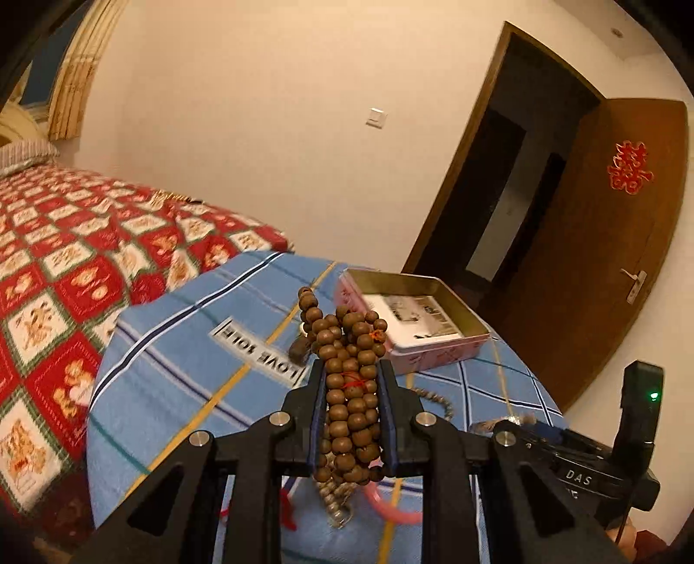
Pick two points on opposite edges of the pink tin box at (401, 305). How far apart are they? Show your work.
Real span ≈ 17.8 cm
Edges: (371, 270), (451, 362)
Span in pixels = √((451 − 371)² + (362 − 270)²) = 122 px
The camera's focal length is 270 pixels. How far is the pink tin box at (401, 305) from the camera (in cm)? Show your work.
Distance from the camera = focal length × real span ÷ span in pixels = 270 × 17.8 ÷ 122 = 39.4 cm
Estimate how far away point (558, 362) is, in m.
1.015
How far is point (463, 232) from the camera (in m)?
2.898
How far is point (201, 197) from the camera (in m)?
1.405
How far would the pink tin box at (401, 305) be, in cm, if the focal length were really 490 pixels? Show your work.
Distance from the camera = focal length × real span ÷ span in pixels = 490 × 17.8 ÷ 122 = 71.5 cm
